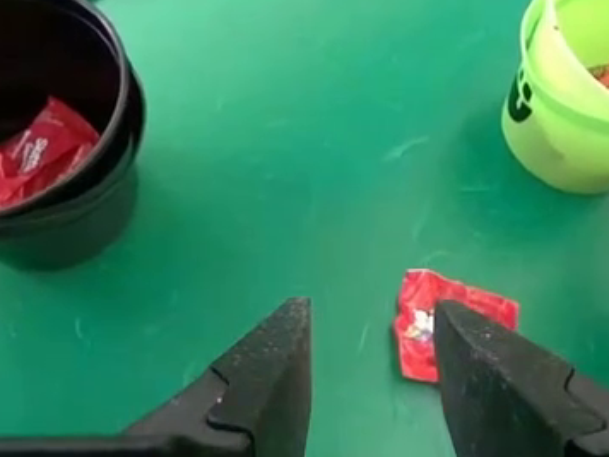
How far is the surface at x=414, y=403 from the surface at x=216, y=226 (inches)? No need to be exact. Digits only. 7
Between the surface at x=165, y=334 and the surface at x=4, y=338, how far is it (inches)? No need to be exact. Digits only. 4
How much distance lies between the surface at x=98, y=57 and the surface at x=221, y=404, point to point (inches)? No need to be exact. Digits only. 12
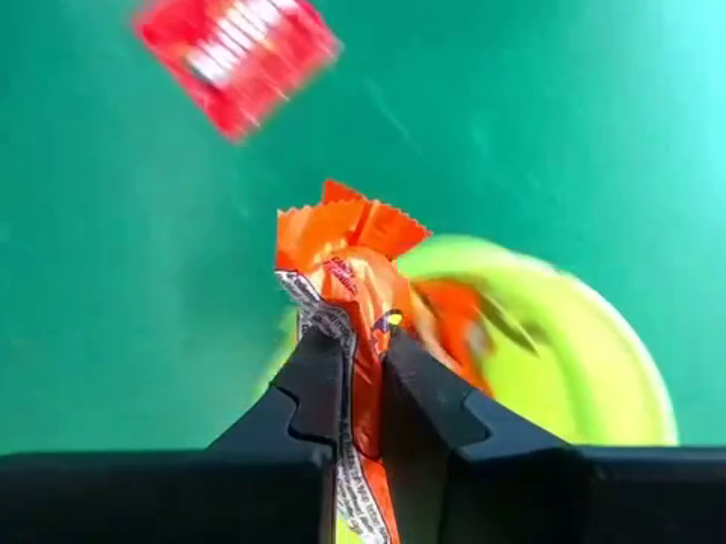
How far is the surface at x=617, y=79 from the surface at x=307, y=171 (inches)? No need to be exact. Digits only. 7
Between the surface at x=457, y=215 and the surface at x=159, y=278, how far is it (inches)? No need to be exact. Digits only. 7
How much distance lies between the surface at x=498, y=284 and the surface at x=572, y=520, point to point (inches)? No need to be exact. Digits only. 7
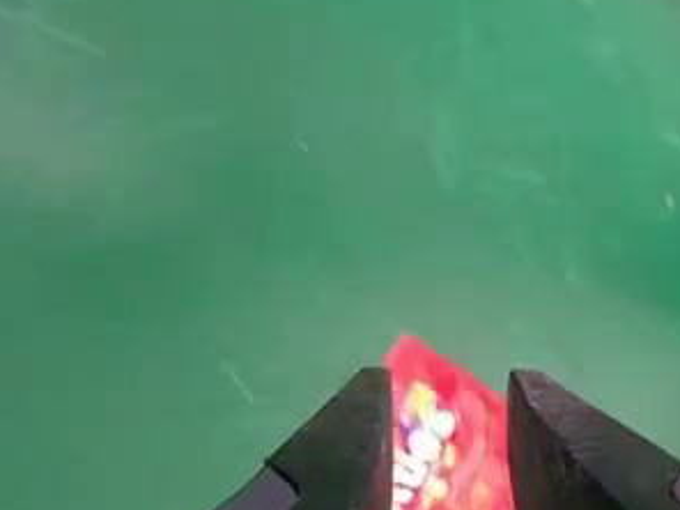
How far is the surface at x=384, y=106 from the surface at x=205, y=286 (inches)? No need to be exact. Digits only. 3
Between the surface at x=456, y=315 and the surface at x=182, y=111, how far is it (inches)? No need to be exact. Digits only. 4
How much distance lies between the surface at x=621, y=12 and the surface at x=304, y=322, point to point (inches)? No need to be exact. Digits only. 6
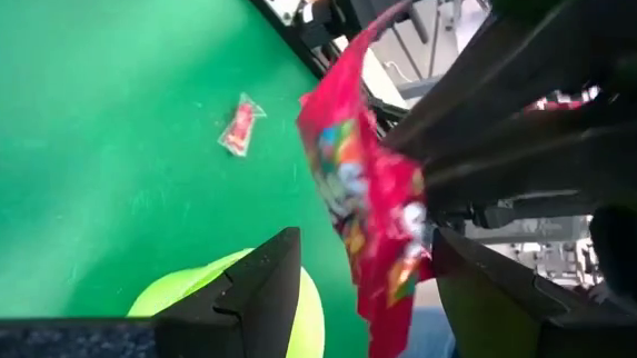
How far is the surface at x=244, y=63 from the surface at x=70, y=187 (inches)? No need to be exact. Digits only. 9
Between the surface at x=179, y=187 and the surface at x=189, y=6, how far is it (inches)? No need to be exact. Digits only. 8
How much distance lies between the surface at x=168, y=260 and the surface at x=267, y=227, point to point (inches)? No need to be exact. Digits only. 5
